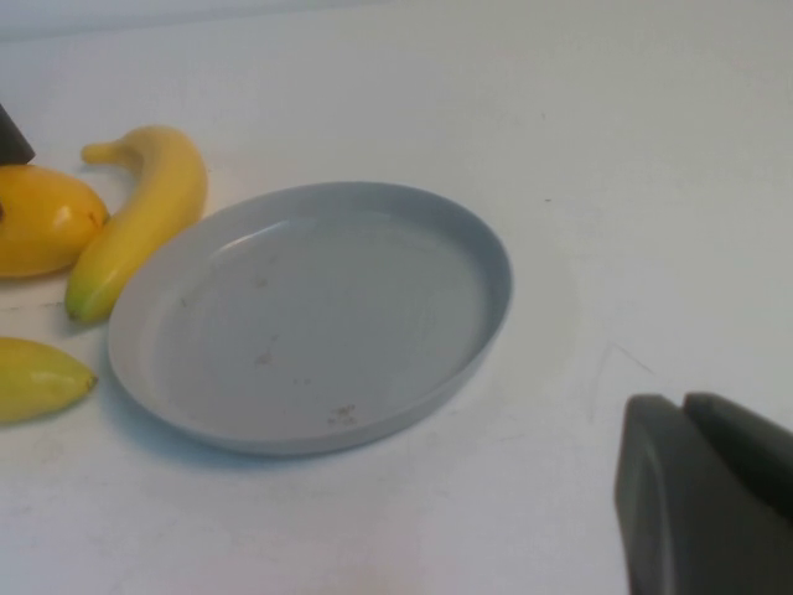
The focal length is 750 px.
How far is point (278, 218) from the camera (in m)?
0.422
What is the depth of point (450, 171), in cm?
46.0
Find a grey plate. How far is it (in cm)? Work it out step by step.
Position in the image: (310, 322)
Endpoints: (112, 367), (512, 273)
Size in the image = sqrt((512 - 112)^2 + (367 - 273)^2) = 411 px
Real size ≈ 18.8 cm
Depth = focal length * real size / size in the image = 750 * 18.8 / 411 = 34.3 cm
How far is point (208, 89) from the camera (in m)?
0.600
